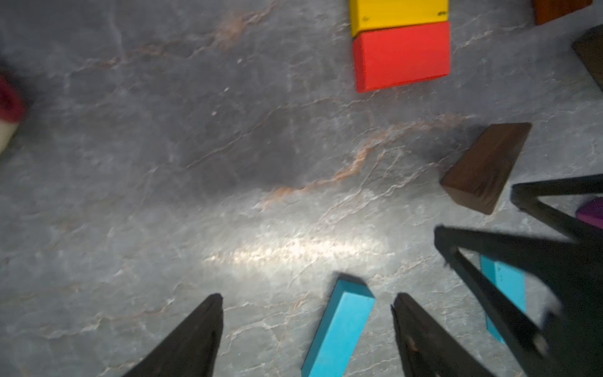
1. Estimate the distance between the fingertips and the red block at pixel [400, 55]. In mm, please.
144 millimeters
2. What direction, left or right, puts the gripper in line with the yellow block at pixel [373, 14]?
Right
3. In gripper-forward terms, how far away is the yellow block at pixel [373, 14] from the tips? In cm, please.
9.1 centimeters
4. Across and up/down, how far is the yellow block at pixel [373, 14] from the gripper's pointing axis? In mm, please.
41 millimeters to the right, 116 millimeters up
